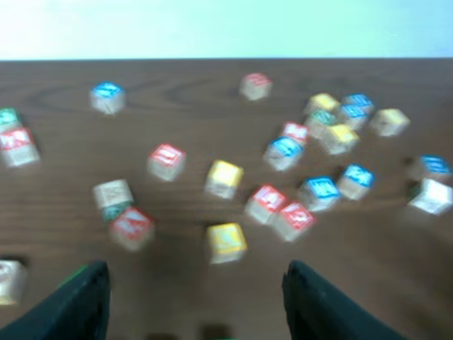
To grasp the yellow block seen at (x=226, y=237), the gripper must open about 0.035 meters.
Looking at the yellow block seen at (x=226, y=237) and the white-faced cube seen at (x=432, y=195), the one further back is the white-faced cube.
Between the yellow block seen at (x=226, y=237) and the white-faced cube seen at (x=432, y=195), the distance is 0.286 meters.
